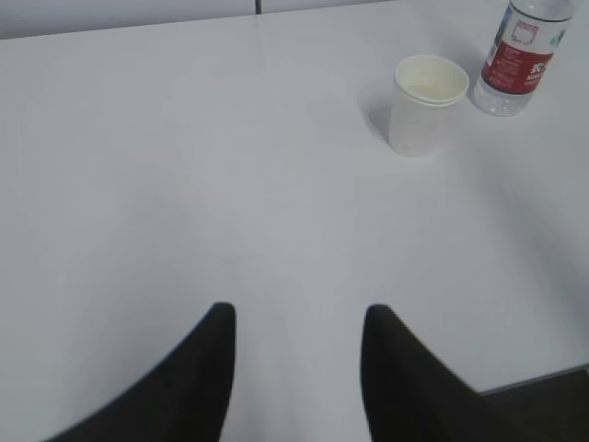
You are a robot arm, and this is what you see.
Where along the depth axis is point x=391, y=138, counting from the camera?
About 48.9 centimetres from the camera.
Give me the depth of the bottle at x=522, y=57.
I'd estimate 47.1 centimetres.
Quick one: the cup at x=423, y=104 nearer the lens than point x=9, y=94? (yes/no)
Yes.
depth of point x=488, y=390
Roughly 32.9 centimetres from the viewpoint.
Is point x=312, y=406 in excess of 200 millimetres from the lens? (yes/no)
Yes.
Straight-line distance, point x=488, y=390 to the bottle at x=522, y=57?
Straight line: 33.4 centimetres.
